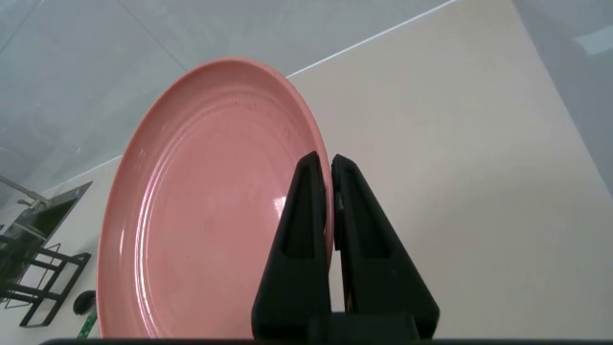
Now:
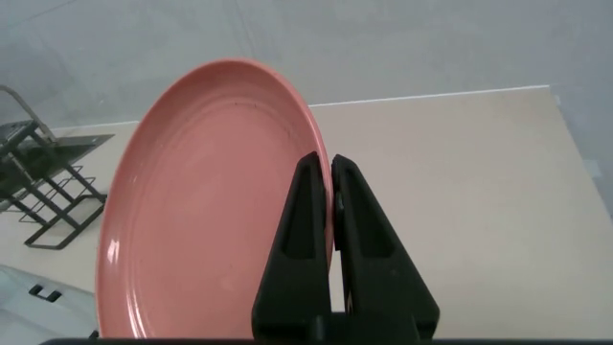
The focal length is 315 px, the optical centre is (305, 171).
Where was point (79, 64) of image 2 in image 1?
[32, 125]
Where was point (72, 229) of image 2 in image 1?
[53, 302]
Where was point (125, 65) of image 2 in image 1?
[71, 112]
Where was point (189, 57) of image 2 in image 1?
[119, 84]
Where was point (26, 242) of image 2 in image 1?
[21, 325]
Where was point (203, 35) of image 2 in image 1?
[120, 57]
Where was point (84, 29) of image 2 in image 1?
[16, 90]
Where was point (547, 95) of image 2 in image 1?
out of view
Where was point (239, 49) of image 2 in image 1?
[160, 59]
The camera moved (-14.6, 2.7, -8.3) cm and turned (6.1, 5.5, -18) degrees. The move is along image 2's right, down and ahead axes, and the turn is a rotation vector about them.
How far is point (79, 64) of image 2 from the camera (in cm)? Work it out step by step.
In image 1: (32, 125)
Lens distortion: small
Without the rotation = (32, 125) rotated by (-6.1, -5.5, 18) degrees = (8, 64)
Disparity in x = 8 − 79 = -71 px
Pixels from centre = 8 − 305 = -297 px
Depth = (focal length × move right − pixels from centre × move ahead) / disparity = (315 × (-14.6) − (-297) × (-8.3)) / (-71) = (-4599 − 2465.1) / (-71) = -7064.1 / (-71) = 99.5 cm
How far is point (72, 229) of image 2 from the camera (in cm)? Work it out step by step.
In image 1: (53, 302)
Lens distortion: small
Without the rotation = (53, 302) rotated by (-6.1, -5.5, 18) degrees = (-51, 254)
Disparity in x = -51 − 72 = -123 px
Pixels from centre = -51 − 305 = -356 px
Depth = (focal length × move right − pixels from centre × move ahead) / disparity = (315 × (-14.6) − (-356) × (-8.3)) / (-123) = (-4599 − 2954.8) / (-123) = -7553.8 / (-123) = 61.4 cm
